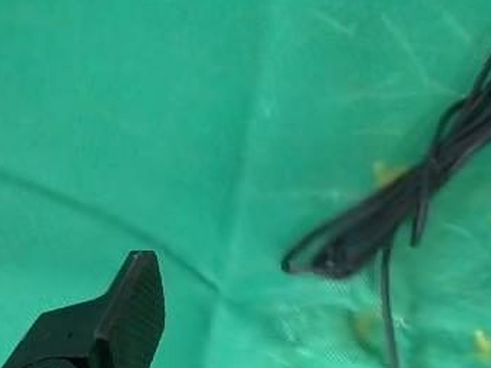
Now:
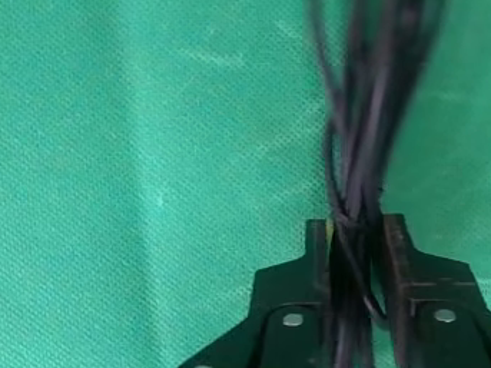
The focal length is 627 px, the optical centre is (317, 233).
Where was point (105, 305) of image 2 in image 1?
[207, 174]
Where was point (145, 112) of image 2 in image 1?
[276, 45]
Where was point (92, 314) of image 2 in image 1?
[196, 178]
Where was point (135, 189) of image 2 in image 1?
[253, 98]
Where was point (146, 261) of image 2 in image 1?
[246, 151]
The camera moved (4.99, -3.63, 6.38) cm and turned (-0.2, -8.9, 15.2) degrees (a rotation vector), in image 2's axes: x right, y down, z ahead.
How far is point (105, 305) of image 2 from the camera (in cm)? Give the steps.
In image 1: (207, 174)
Lens distortion: small
Without the rotation = (207, 174) rotated by (0.2, 8.9, -15.2) degrees = (293, 190)
Shift in x = 293 − 105 = 188 px
Pixels from centre = 293 − 317 = -24 px
Depth = (focal length × move right − pixels from centre × move ahead) ÷ shift = (627 × 4.99 − (-24) × 6.38) ÷ 188 = (3128.73 − (-153.12)) ÷ 188 = 3281.85 ÷ 188 = 17.5 cm
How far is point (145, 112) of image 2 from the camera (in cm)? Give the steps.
In image 1: (276, 45)
Lens distortion: small
Without the rotation = (276, 45) rotated by (0.2, 8.9, -15.2) degrees = (324, 48)
Shift in x = 324 − 145 = 179 px
Pixels from centre = 324 − 317 = 7 px
Depth = (focal length × move right − pixels from centre × move ahead) ÷ shift = (627 × 4.99 − 7 × 6.38) ÷ 179 = (3128.73 − 44.66) ÷ 179 = 3084.07 ÷ 179 = 17.2 cm
